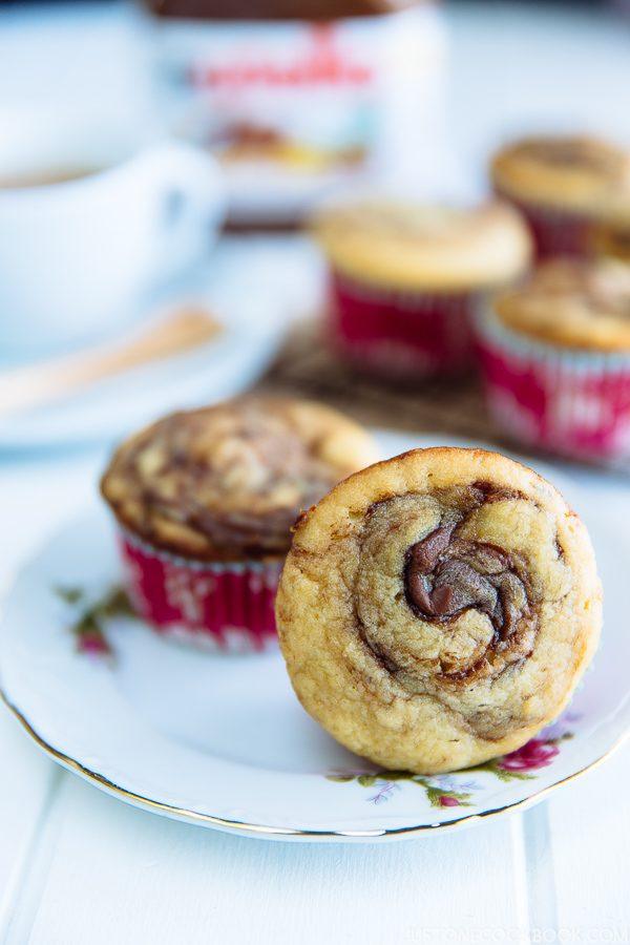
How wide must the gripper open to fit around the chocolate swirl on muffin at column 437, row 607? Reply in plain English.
From the image, the width of the chocolate swirl on muffin at column 437, row 607 is estimated at 6.9 cm.
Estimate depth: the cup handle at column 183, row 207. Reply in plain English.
Measured from the camera, the cup handle at column 183, row 207 is 54.2 cm away.
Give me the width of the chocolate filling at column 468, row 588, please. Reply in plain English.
The real-world width of the chocolate filling at column 468, row 588 is close to 2.9 cm.
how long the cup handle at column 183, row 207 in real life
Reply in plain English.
The object referred to as the cup handle at column 183, row 207 is roughly 4.3 cm long.
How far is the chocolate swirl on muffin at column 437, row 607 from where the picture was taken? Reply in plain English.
The camera is separated from the chocolate swirl on muffin at column 437, row 607 by 34.1 cm.
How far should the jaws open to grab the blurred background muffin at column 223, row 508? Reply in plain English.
From the image, the width of the blurred background muffin at column 223, row 508 is estimated at 6.7 cm.
